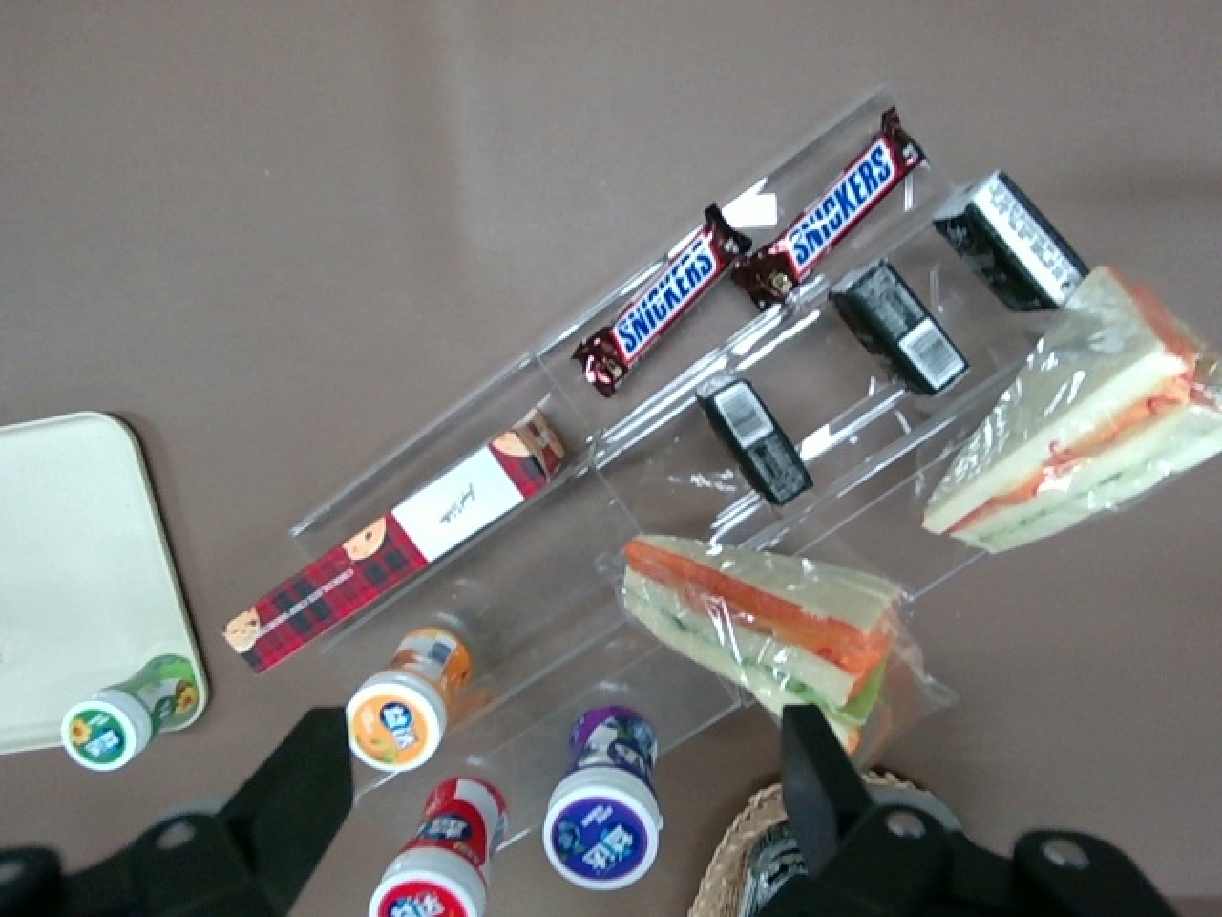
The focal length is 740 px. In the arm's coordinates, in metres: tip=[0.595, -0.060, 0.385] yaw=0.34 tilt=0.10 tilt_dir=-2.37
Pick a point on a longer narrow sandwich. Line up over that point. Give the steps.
Longer narrow sandwich: at (1110, 411)
Spot straight below the gripper: (656, 441)
Gap right in the image: about 0.190 m
Gap up in the image: about 0.044 m
Image right, in the arm's axes = (cos(yaw), sin(yaw)) = (cos(0.34), sin(0.34)) = (0.943, 0.333)
Image up, in the arm's axes = (-sin(yaw), cos(yaw)) = (-0.333, 0.943)
Move = gap right * image right + gap up * image up = 0.190 * (0.943, 0.333) + 0.044 * (-0.333, 0.943) = (0.165, 0.105) m
New position = tip + move = (0.595, -0.060) + (0.165, 0.105) = (0.760, 0.045) m
Distance to move = sqrt(0.165^2 + 0.105^2) = 0.196 m
Lined up already (within 0.02 m)? 0.196 >= 0.02, so no
